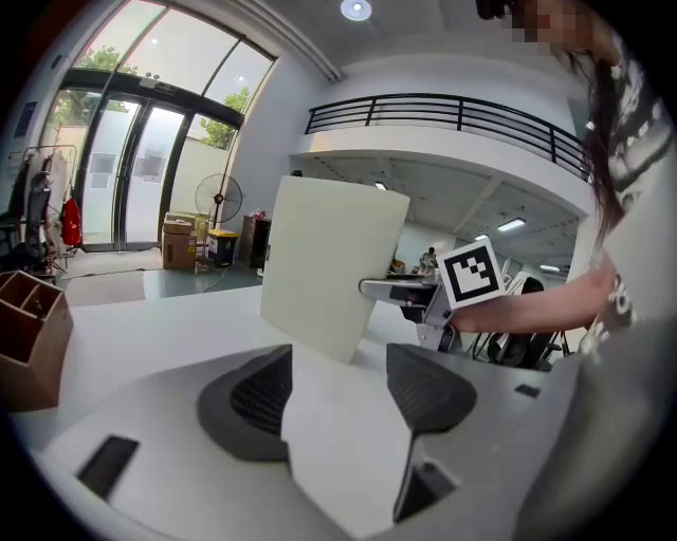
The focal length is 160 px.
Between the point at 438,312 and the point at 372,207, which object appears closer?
the point at 438,312

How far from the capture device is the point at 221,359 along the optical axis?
2.47 inches

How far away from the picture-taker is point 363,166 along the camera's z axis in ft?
10.87

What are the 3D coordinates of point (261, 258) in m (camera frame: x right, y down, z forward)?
(-1.366, -0.154, 2.638)

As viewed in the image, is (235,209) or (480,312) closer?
(480,312)

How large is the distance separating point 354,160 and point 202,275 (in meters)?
3.59

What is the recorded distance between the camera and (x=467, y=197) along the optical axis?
274.1cm

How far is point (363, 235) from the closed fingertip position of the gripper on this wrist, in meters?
0.17

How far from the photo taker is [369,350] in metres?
0.34

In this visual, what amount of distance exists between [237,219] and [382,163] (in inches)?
113.93

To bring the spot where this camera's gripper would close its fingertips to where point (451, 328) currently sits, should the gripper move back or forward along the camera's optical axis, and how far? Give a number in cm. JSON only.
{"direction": "forward", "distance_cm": 6.8}

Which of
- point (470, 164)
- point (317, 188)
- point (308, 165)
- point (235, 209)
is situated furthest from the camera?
point (308, 165)

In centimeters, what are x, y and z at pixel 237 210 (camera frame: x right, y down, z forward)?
(-180.6, -100.1, 245.6)

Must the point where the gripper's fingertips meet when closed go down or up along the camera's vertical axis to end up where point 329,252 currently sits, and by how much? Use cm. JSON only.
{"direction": "up", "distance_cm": 7.9}

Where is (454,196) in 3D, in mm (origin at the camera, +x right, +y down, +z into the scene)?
(2614, -1622, 2980)

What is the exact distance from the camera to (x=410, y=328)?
0.50 m

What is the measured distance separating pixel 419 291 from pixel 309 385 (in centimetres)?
22.4

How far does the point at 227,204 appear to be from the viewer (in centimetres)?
240.0

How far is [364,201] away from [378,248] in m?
0.08

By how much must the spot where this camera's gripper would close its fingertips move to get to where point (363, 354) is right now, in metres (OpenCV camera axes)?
(0.046, 0.143, 0.217)

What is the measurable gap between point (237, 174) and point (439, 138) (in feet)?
10.83

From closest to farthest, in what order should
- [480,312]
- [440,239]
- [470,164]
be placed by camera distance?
[480,312]
[470,164]
[440,239]

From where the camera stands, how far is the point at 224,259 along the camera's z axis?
2179 mm

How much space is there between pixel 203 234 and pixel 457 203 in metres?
5.20

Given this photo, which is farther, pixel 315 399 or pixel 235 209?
pixel 235 209

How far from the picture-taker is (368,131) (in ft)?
6.86

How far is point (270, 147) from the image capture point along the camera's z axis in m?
2.60
